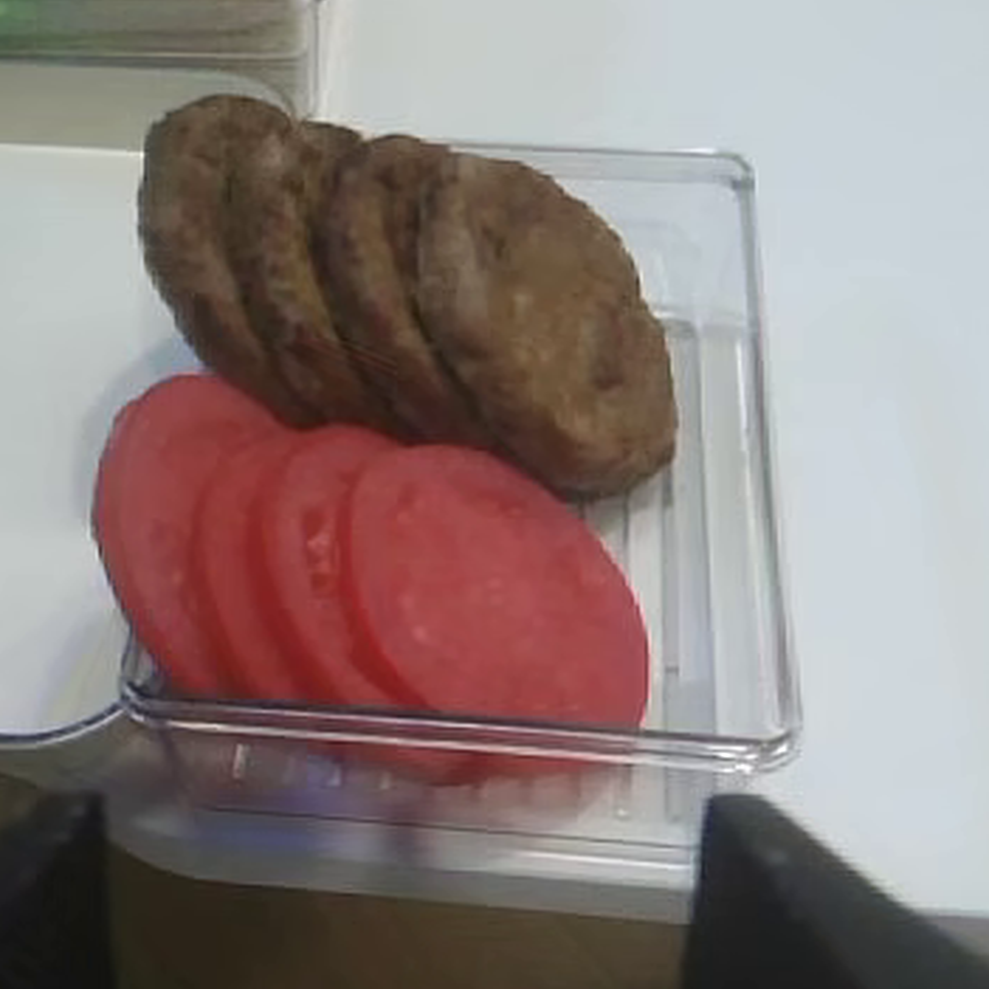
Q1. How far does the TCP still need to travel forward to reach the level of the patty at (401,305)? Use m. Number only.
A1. 0.220

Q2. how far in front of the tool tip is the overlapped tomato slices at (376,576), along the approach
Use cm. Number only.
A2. 16.4

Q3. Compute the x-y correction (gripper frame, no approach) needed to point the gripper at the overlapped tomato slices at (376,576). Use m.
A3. left 0.005, down 0.030

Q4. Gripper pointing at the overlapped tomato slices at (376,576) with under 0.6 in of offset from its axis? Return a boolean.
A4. false

